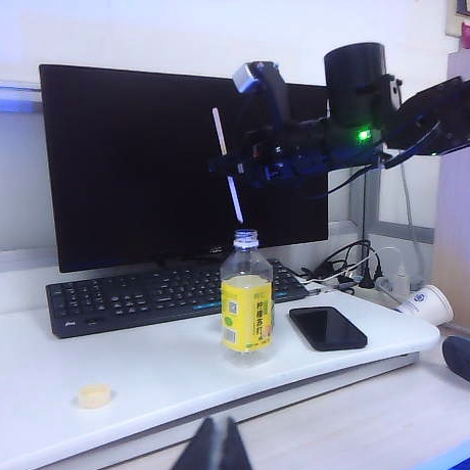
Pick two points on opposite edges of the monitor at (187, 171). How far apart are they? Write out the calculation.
Actual size ≈ 32.4 cm
Edges: (177, 74), (196, 254)
Apparent size = √((196 − 177)² + (254 − 74)²) = 181 px
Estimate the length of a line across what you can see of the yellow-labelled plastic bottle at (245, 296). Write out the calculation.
Actual size ≈ 6.4 cm
Edges: (221, 296), (271, 296)
Apparent size = 271 − 221 = 50 px
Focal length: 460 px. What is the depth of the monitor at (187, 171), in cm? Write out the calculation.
Distance from the camera = focal length × actual size / apparent size = 460 × 32.4 / 181 = 82.3 cm
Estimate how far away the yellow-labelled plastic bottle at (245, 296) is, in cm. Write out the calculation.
Distance from the camera = focal length × actual size / apparent size = 460 × 6.4 / 50 = 58.9 cm
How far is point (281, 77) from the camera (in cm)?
50.9
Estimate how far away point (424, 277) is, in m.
1.076
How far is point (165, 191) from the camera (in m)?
0.833
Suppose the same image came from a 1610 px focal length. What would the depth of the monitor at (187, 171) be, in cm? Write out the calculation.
Distance from the camera = focal length × actual size / apparent size = 1610 × 32.4 / 181 = 288.2 cm
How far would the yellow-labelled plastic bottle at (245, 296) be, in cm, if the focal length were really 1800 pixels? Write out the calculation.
Distance from the camera = focal length × actual size / apparent size = 1800 × 6.4 / 50 = 230.4 cm
